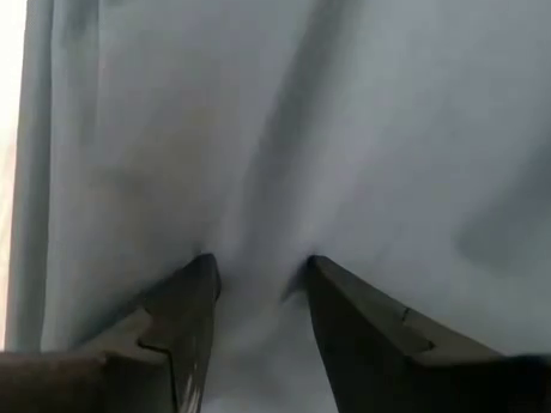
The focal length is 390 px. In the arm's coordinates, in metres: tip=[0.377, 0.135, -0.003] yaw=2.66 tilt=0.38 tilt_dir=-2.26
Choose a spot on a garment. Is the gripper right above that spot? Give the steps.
Garment: at (250, 273)
Spot straight below the gripper: (258, 274)
Gap right in the picture ≈ -0.002 m
Gap up in the picture ≈ 0.000 m
Picture right, in the arm's axes = (cos(yaw), sin(yaw)) = (cos(2.66), sin(2.66)) = (-0.886, 0.463)
Picture up, in the arm's axes = (-sin(yaw), cos(yaw)) = (-0.463, -0.886)
Move = gap right × picture right + gap up × picture up = -0.002 × (-0.886, 0.463) + 0.000 × (-0.463, -0.886) = (0.002, -0.001) m
New position = tip + move = (0.377, 0.135) + (0.002, -0.001) = (0.379, 0.134) m
Distance to move = √(0.002² + (-0.001)²) = 0.002 m
Lined up (within 0.02 m)? 0.002 < 0.02, so yes
